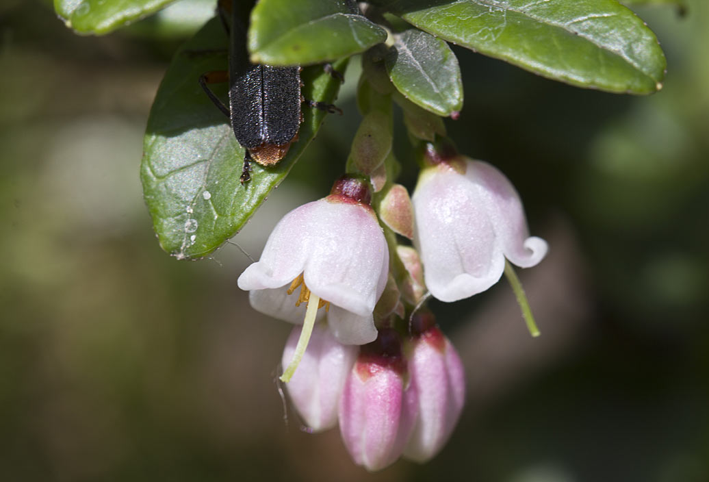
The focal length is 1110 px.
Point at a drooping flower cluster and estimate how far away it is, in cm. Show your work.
Position in the image: (386, 300)
Edges: (320, 430), (454, 155)
Span in pixels = √((454 − 320)² + (430 − 155)²) = 306 px
Real span ≈ 1.3 cm
Distance from the camera = focal length × real span ÷ span in pixels = 1110 × 1.3 ÷ 306 = 4.7 cm
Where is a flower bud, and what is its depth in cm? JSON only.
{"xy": [433, 387], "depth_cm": 4.8}
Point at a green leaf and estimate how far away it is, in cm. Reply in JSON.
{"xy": [209, 153], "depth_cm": 4.5}
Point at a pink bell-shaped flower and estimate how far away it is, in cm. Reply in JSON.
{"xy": [324, 263], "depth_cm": 4.3}
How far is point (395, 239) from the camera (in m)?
0.047
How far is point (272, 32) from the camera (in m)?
0.037
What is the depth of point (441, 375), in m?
0.048
